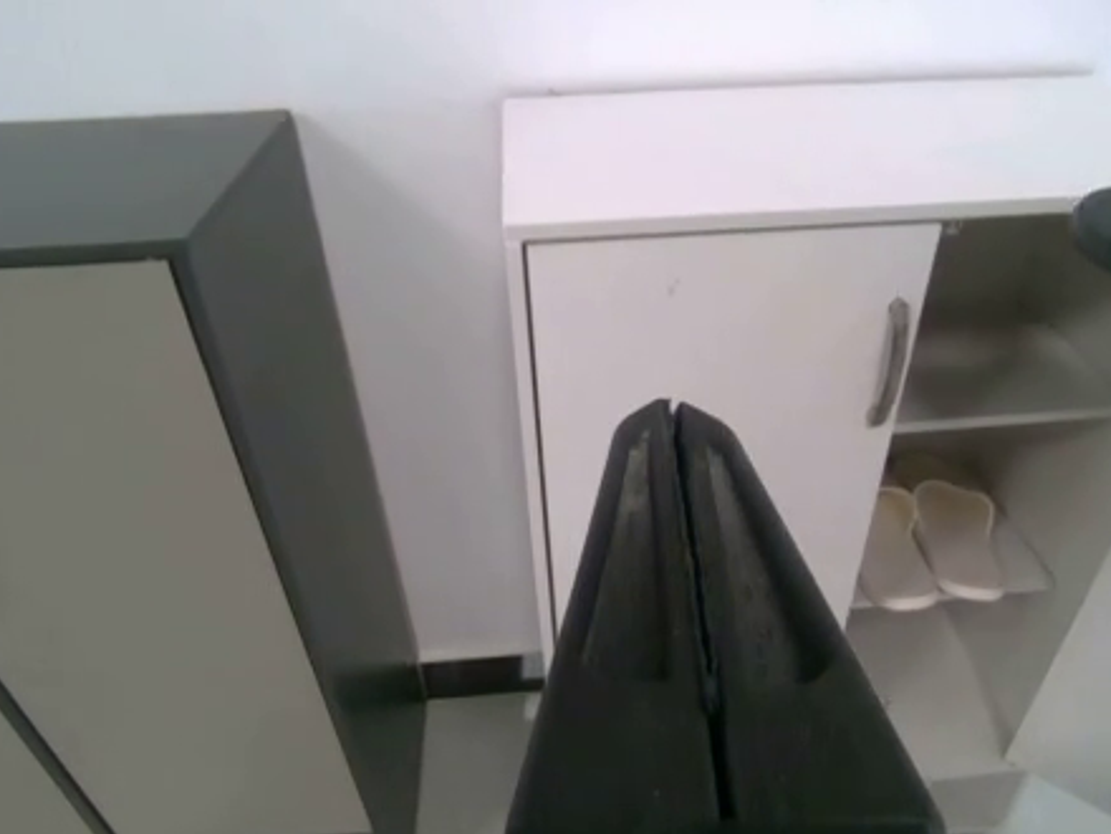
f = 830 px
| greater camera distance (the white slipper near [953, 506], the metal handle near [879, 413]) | The white slipper |
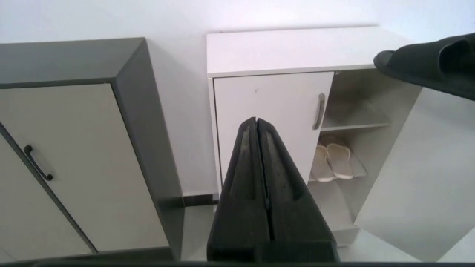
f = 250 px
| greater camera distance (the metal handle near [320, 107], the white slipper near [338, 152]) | The white slipper |
